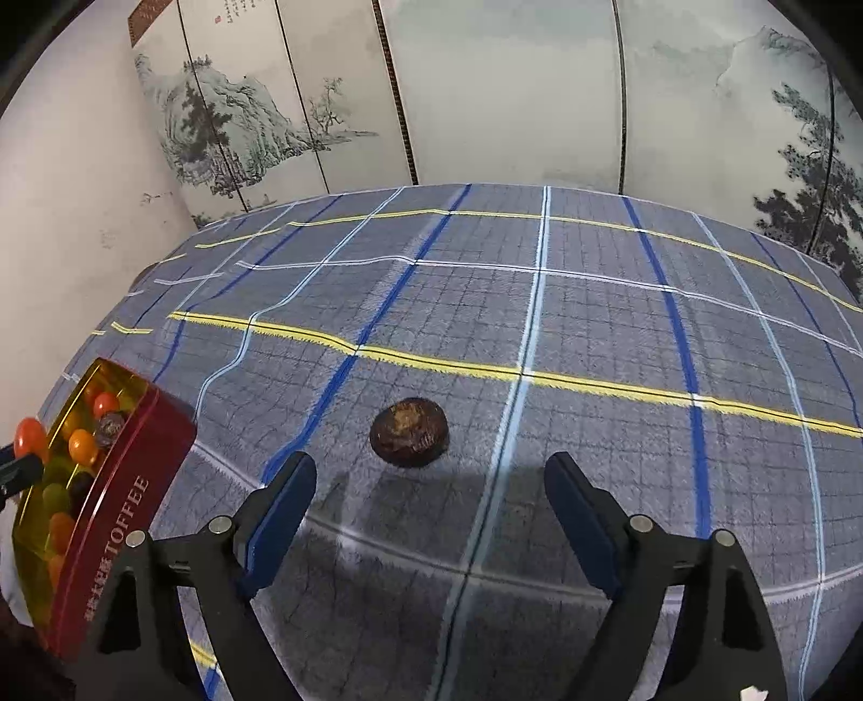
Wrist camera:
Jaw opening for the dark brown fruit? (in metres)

0.037

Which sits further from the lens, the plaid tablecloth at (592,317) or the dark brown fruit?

plaid tablecloth

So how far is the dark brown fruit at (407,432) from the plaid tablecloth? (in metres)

0.144

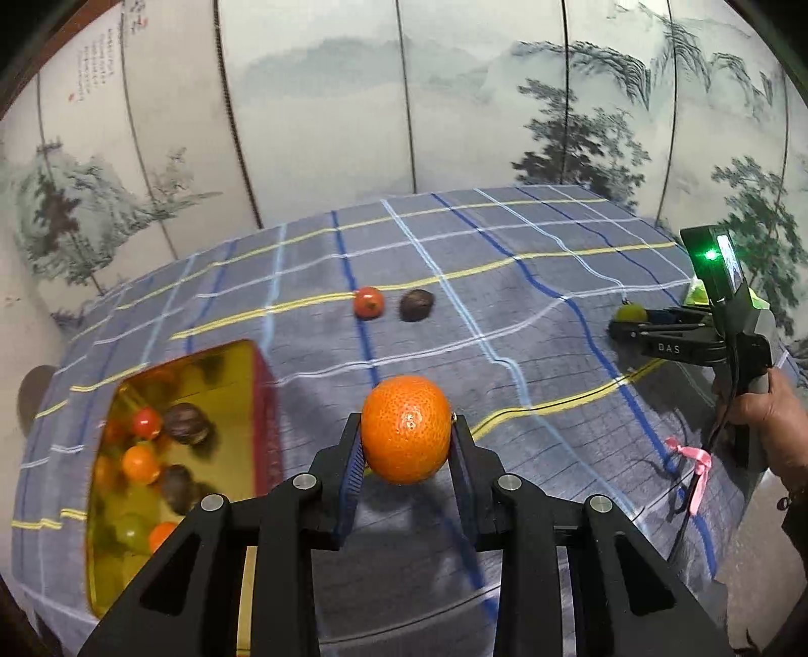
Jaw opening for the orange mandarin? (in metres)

0.032

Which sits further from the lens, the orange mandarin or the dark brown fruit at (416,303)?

dark brown fruit

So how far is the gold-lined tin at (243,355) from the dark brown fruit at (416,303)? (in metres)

0.170

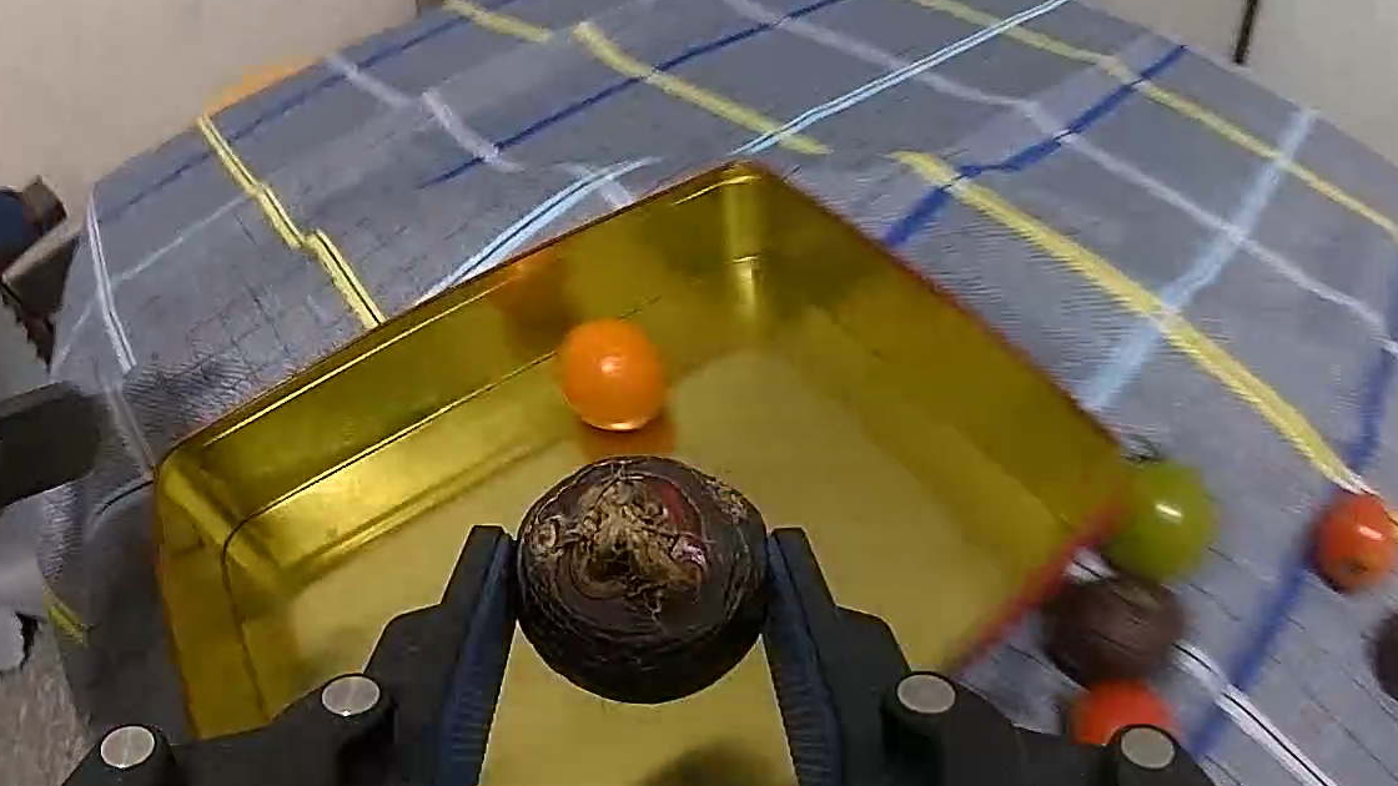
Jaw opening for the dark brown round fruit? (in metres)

0.036

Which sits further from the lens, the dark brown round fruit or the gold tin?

gold tin

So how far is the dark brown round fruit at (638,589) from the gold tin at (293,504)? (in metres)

0.191

